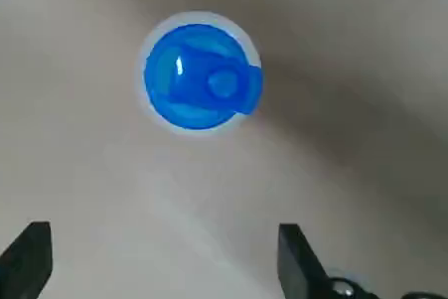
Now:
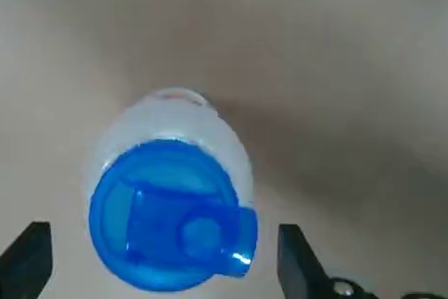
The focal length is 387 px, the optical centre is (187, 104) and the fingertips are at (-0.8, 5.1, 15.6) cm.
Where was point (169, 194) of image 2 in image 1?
[202, 54]
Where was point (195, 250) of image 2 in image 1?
[216, 99]
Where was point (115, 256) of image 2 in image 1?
[161, 101]
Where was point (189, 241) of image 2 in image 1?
[212, 92]
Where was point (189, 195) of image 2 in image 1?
[216, 55]
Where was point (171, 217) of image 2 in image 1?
[201, 75]
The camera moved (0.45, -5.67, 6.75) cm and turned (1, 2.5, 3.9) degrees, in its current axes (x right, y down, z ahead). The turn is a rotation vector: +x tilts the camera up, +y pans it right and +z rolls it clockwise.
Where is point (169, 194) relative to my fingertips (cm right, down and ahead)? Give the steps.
Same point in image 1: (202, 54)
Lens distortion: small
Corrected for the turn = (202, 54) rotated by (-1, -2.5, -3.9) degrees = (182, 61)
Parallax in y = 61 - 194 = -133 px
Pixels from centre = 61 - 104 = -43 px
Depth = (focal length × move down - pixels from centre × move ahead) / parallax = (387 × (-5.67) - (-43) × 6.75) / (-133) = (-2194.29 - (-290.25)) / (-133) = -1904.04 / (-133) = 14.3 cm
Right of the camera = (x - centre x) × depth / focal length = (169 - 187) × 14.3 / 387 = -0.7 cm
Down from the camera = (y - centre y) × depth / focal length = (194 - 104) × 14.3 / 387 = 3.3 cm
Offset = (right, down, depth) - fingertips = (-0.7, 3.3, 14.3) - (-0.8, 5.1, 15.6) = (0.1, -1.8, -1.3) cm
Would closing now pinch that exact spot? no
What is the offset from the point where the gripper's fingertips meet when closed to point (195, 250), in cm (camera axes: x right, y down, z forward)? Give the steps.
Same point in image 1: (216, 99)
Lens distortion: small
Corrected for the turn = (216, 99) rotated by (-1, -2.5, -3.9) degrees = (199, 104)
Parallax in y = 104 - 250 = -146 px
Pixels from centre = 104 - 104 = 0 px
Depth = (focal length × move down - pixels from centre × move ahead) / parallax = (387 × (-5.67) - 0 × 6.75) / (-146) = (-2194.29 - 0) / (-146) = -2194.29 / (-146) = 15.0 cm
Right of the camera = (x - centre x) × depth / focal length = (195 - 187) × 15.0 / 387 = 0.3 cm
Down from the camera = (y - centre y) × depth / focal length = (250 - 104) × 15.0 / 387 = 5.7 cm
Offset = (right, down, depth) - fingertips = (0.3, 5.7, 15.0) - (-0.8, 5.1, 15.6) = (1.1, 0.6, -0.6) cm
Would closing now pinch that exact spot? yes
